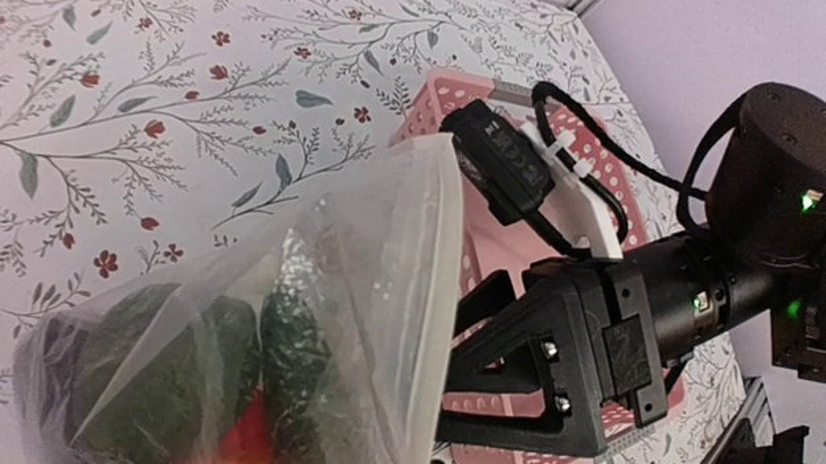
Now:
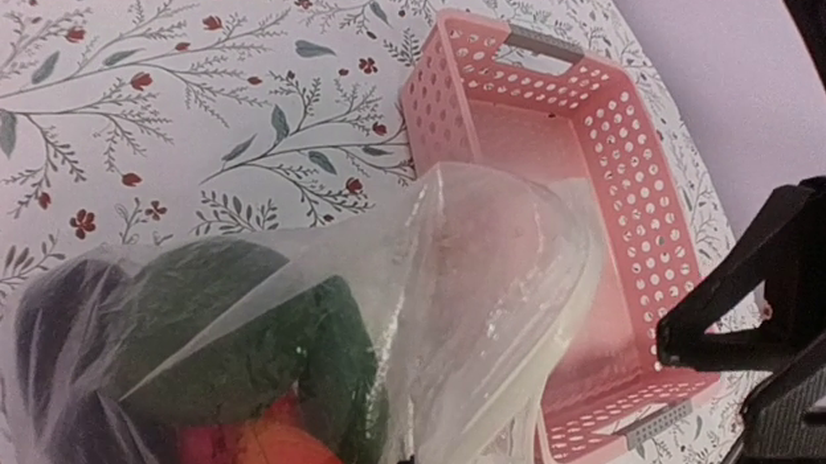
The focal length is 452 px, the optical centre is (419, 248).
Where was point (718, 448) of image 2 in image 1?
out of view
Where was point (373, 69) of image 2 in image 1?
[367, 118]
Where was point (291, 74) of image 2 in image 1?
[293, 124]
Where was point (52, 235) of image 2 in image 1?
[77, 274]
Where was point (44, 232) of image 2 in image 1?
[69, 270]
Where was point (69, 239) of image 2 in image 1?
[93, 278]
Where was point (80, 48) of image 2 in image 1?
[95, 93]
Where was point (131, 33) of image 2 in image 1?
[143, 80]
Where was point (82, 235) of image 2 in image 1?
[106, 275]
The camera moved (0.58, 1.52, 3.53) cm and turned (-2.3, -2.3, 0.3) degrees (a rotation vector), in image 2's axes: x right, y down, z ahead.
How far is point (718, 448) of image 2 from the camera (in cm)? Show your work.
Match in image 1: out of view, so can't triangulate
Depth by eye ≈ 39.1 cm
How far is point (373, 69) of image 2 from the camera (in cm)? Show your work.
Match in image 1: (367, 118)
Lens distortion: too large to triangulate
Depth by eye ≈ 33.6 cm
